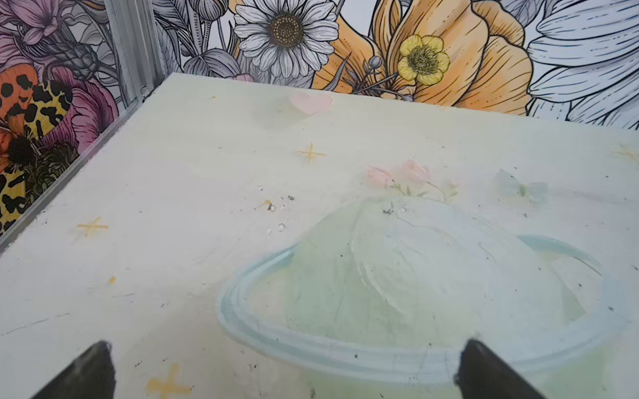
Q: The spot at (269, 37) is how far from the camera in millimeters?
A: 425 millimetres.
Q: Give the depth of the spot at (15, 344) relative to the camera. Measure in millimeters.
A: 200 millimetres.
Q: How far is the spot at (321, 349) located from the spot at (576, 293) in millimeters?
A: 184 millimetres.
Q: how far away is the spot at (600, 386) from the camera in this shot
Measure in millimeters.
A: 225 millimetres.
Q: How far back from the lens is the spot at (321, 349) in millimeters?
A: 220 millimetres.
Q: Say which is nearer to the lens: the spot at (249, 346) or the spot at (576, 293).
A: The spot at (249, 346).
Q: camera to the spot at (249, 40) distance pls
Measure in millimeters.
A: 430 millimetres.
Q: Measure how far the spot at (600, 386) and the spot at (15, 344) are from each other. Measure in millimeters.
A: 338 millimetres.
